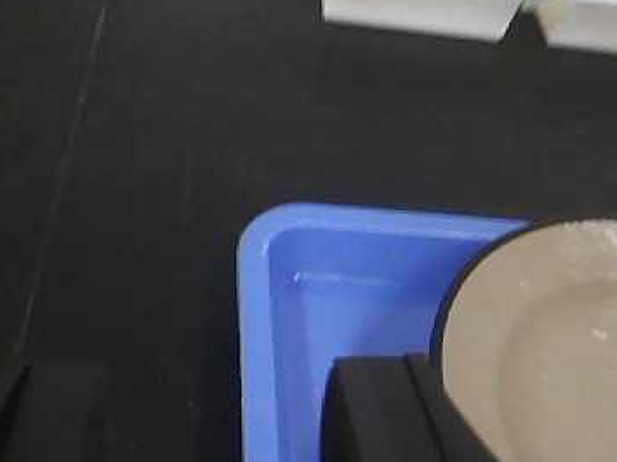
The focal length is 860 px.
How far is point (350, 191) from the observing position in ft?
1.618

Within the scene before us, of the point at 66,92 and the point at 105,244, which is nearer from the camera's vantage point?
the point at 105,244

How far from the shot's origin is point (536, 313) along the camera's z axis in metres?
0.415

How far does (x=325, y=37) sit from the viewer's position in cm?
59.5

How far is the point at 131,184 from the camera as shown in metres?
0.468

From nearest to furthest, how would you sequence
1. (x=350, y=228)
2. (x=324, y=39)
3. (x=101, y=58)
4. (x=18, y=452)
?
(x=18, y=452) → (x=350, y=228) → (x=101, y=58) → (x=324, y=39)

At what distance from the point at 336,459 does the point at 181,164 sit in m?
0.392

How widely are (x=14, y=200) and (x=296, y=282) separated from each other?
0.155m

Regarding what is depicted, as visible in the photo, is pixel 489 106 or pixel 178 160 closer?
pixel 178 160

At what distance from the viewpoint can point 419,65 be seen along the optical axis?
1.935 feet

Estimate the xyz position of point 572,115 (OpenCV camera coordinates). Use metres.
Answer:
(0.170, -0.076, 0.579)

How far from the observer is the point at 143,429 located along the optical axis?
14.57 inches

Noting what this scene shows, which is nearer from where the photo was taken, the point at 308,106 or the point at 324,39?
the point at 308,106

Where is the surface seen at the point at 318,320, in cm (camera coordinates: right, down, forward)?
(0.5, 4.4, 42.6)

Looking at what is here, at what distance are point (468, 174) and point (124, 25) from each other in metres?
0.246

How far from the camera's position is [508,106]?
22.61 inches

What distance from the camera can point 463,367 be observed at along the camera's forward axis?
0.369 meters

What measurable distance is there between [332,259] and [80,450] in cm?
35.0

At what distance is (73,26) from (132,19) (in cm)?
4.1

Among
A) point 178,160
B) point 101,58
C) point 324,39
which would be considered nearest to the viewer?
point 178,160

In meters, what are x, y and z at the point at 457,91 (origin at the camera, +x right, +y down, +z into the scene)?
(0.098, -0.092, 0.578)

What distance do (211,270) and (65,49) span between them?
0.656 feet

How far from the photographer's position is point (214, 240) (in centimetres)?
45.1
